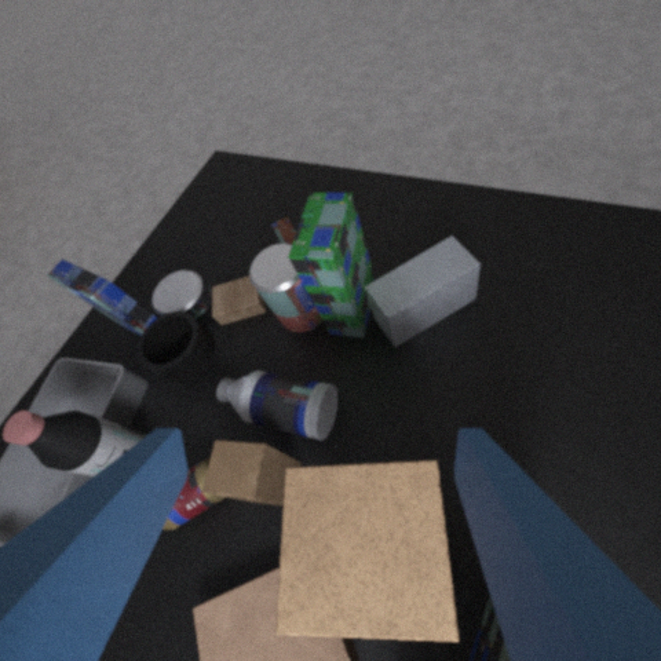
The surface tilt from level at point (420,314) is 90°.
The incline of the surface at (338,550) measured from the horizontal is 0°.
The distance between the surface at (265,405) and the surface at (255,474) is 9.7 centimetres.
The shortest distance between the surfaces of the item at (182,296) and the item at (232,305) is 1.5 centimetres.
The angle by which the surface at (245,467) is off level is 0°.
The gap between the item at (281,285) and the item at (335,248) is 1.3 centimetres.
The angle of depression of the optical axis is 58°.
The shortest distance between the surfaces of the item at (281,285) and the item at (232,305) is 2.3 centimetres.
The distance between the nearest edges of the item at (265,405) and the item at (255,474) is 2.7 centimetres.
